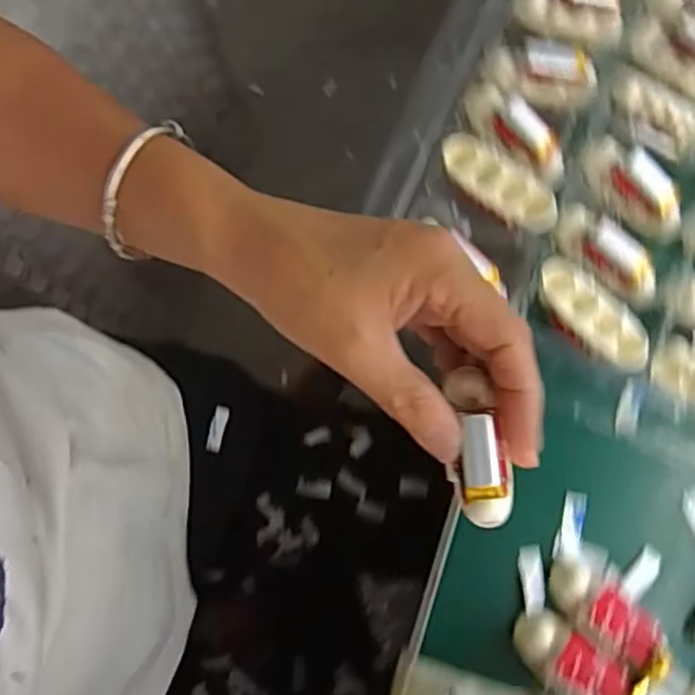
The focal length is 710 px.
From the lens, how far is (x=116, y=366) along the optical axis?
451 millimetres

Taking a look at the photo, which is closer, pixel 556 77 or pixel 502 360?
pixel 502 360

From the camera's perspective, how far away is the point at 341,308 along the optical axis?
0.865ft

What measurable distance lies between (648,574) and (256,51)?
1.060 meters

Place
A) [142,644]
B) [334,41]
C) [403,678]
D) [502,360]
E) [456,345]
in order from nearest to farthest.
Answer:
[502,360] < [456,345] < [403,678] < [142,644] < [334,41]

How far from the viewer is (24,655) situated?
33.0cm

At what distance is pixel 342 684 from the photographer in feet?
1.950

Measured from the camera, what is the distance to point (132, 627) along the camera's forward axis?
415 millimetres

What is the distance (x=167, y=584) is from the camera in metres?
0.439

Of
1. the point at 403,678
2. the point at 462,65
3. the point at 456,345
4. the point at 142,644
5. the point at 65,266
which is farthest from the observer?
the point at 65,266

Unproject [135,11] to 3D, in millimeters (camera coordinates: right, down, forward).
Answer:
(-254, -403, 858)

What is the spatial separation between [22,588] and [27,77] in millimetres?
233

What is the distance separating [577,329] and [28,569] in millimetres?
294

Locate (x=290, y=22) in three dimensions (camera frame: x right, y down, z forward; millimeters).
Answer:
(-95, -544, 1197)

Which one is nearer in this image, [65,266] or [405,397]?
[405,397]

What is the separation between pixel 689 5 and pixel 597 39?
0.054m

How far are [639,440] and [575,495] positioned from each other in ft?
0.145

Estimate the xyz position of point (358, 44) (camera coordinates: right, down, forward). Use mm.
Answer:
(18, -504, 1188)

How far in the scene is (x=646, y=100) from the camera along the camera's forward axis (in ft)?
1.273

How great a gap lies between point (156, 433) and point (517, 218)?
24.7cm

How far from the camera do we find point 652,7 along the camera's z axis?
417 mm

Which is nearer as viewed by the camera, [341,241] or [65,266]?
[341,241]

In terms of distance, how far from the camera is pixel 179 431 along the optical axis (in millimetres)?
469
